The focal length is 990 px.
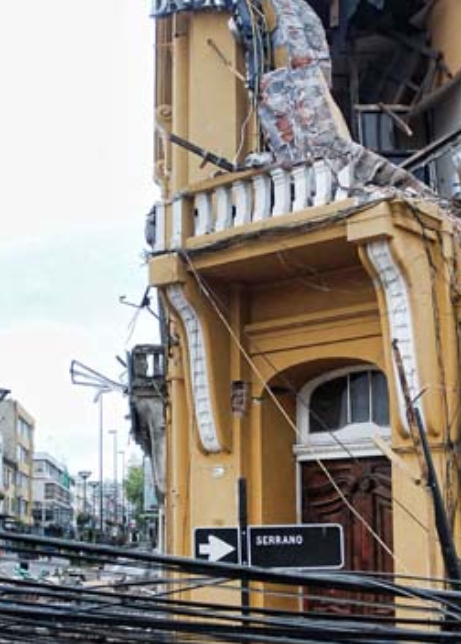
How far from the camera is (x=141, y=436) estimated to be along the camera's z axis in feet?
70.0

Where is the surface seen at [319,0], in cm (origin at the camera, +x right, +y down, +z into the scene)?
(133, -476, 1517)

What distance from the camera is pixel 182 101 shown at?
13.3 m

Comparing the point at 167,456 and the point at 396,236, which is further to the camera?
the point at 167,456

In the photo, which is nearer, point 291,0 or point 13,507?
point 291,0

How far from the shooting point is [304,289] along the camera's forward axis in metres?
11.6

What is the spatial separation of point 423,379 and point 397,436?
0.66 meters

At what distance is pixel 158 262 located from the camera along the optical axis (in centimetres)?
1160

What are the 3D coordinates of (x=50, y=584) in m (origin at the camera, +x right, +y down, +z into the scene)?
(-0.55, 0.80, 2.96)

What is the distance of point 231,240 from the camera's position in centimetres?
1107

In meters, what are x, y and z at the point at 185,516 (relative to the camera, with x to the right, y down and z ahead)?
(-0.54, 2.36, 11.79)

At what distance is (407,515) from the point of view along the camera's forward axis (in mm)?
9916

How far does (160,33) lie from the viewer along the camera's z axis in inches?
606

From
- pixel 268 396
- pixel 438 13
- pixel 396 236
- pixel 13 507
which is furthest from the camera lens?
pixel 13 507

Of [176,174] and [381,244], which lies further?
[176,174]

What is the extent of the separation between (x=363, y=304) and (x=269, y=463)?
2199mm

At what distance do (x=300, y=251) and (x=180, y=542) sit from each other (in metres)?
3.81

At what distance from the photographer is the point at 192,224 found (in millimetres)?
11697

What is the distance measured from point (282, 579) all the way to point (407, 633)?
0.41 metres

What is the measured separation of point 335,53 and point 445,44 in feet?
5.38

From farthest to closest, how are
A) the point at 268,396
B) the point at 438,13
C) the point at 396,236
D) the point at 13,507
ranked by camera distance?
the point at 13,507
the point at 438,13
the point at 268,396
the point at 396,236

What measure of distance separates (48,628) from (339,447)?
885 centimetres

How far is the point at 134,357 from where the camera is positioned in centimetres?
1633
